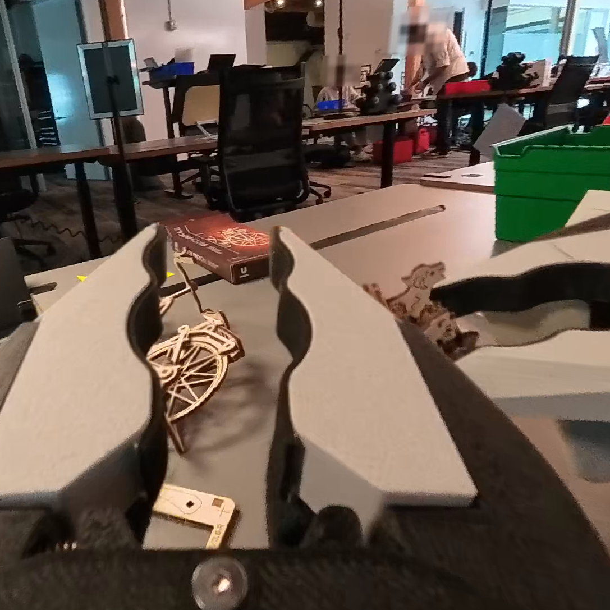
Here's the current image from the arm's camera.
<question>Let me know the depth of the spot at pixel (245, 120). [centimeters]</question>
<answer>205.4 cm.</answer>
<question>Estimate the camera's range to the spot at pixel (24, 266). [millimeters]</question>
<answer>2558 mm.</answer>
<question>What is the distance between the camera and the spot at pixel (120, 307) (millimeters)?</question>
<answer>93 mm.</answer>
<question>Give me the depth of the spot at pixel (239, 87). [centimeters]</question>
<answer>195.5 cm.</answer>
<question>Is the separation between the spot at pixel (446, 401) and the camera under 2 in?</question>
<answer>No.</answer>
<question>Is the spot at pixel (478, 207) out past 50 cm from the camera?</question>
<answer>Yes.</answer>
